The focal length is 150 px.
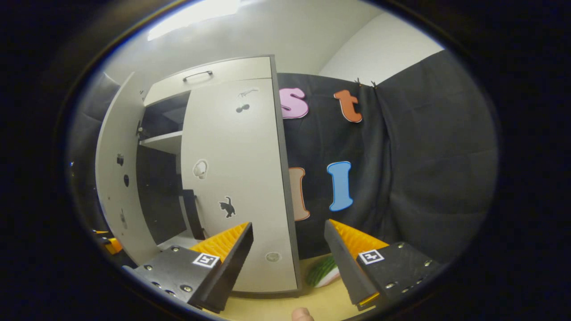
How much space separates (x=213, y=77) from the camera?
34.9cm

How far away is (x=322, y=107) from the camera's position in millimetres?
761

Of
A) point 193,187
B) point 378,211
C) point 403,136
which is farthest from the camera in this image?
point 378,211

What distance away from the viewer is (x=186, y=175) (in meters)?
0.309

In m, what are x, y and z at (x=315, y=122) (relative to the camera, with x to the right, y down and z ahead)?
(0.158, -0.255, 0.745)

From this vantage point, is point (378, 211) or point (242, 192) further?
point (378, 211)

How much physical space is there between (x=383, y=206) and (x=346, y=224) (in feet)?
1.033

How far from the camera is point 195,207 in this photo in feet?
0.938

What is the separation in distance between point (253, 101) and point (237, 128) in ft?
0.327

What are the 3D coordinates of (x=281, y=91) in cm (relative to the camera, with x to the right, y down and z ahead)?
(-2.6, -47.2, 73.1)

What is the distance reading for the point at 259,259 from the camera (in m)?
0.302

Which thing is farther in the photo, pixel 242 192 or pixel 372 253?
pixel 242 192

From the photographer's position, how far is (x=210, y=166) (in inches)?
12.63

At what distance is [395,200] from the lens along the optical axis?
72.9cm

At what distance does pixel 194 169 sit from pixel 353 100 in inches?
38.50

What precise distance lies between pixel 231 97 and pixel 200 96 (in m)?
0.107

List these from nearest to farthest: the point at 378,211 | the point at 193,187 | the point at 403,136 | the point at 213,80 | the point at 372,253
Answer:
the point at 372,253
the point at 193,187
the point at 213,80
the point at 403,136
the point at 378,211

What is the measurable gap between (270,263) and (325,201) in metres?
0.512

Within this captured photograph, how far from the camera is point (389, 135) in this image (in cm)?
78.6

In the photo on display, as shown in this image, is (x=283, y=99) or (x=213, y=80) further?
(x=283, y=99)

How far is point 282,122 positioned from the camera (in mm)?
350

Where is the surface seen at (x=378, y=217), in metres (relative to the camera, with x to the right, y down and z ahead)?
(0.655, 0.430, 0.797)

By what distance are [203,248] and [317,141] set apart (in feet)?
2.398
